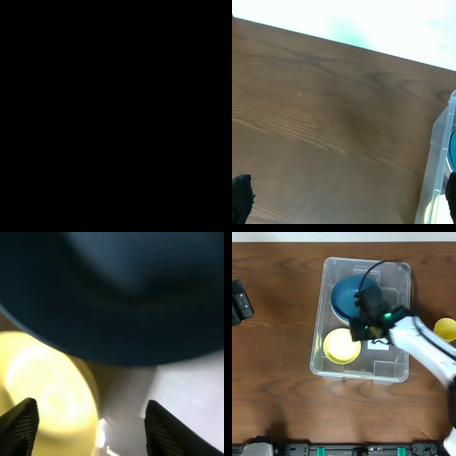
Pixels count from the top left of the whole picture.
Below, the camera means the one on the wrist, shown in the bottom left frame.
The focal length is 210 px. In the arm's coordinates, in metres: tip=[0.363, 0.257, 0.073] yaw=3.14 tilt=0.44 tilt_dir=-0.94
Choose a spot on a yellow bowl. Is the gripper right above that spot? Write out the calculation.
Yellow bowl: at (15, 387)
Where the gripper would land: (115, 375)
Offset right in the picture ≈ -0.093 m
Offset up in the picture ≈ -0.017 m
Picture right, in the arm's axes = (cos(yaw), sin(yaw)) = (cos(3.14), sin(3.14)) = (-1.000, 0.002)
Picture up, in the arm's axes = (-sin(yaw), cos(yaw)) = (-0.002, -1.000)
Move = offset right × picture right + offset up × picture up = -0.093 × (-1.000, 0.002) + (-0.017) × (-0.002, -1.000) = (0.093, 0.017) m
New position = tip + move = (0.363, 0.257) + (0.093, 0.017) = (0.456, 0.274) m
Length of the move = √(0.093² + 0.017²) = 0.095 m
Lined up (within 0.02 m)? 0.095 ≥ 0.02, so no
